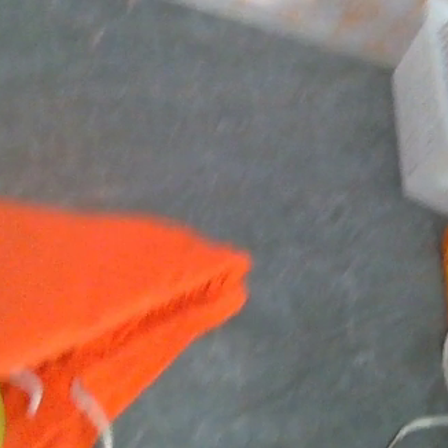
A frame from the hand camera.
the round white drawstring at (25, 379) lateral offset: Left 121 millimetres.
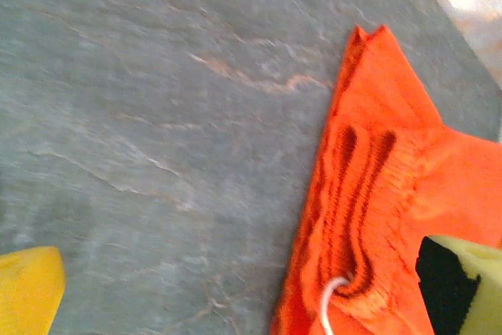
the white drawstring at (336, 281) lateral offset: Right 75 millimetres.
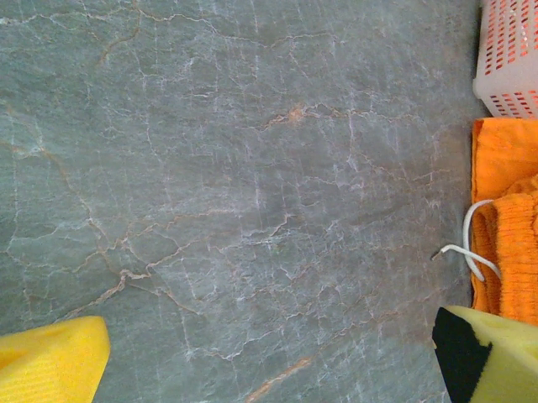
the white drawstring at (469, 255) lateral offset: Right 232 millimetres.
